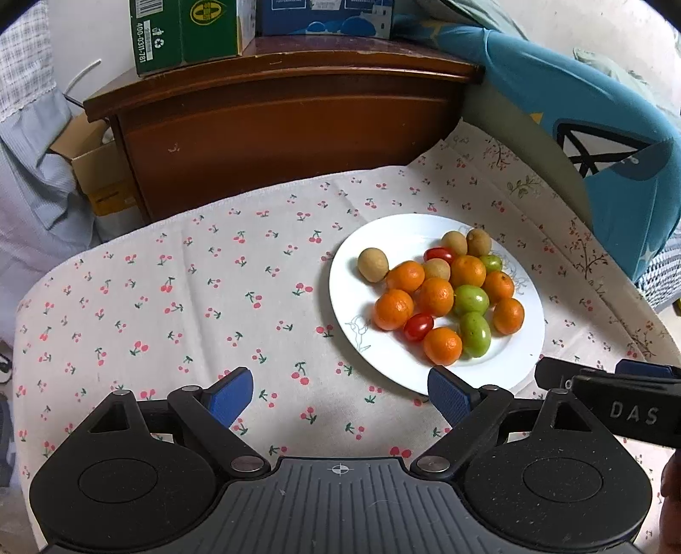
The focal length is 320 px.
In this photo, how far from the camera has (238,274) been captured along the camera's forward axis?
0.931ft

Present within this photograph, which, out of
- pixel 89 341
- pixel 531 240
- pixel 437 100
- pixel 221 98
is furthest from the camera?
pixel 437 100

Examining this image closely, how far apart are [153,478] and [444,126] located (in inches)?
19.11

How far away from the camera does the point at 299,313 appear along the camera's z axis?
0.263 m

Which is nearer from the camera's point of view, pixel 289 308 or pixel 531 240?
pixel 289 308

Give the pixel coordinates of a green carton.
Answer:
[187, 33]

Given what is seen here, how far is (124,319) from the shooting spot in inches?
9.60

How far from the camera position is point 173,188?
1.162 ft

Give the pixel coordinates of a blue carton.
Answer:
(323, 16)

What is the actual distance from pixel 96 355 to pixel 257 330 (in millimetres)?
156

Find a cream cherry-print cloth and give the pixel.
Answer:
[191,298]

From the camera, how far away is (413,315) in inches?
9.71

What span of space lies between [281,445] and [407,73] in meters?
0.401

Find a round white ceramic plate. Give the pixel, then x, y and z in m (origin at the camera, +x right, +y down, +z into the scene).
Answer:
(383, 353), at (0.031, 0.044, 0.230)

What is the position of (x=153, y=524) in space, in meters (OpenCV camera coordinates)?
(-0.034, 0.041, 0.038)

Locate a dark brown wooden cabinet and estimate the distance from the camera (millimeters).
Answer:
[277,114], 326 millimeters

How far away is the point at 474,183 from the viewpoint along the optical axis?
1.186 ft

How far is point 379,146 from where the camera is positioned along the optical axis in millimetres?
401

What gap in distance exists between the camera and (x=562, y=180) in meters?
0.267

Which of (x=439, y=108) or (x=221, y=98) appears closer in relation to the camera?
(x=221, y=98)

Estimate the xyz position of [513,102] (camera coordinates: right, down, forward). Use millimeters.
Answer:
(212, -235, 296)

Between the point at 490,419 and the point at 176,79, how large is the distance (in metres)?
0.368
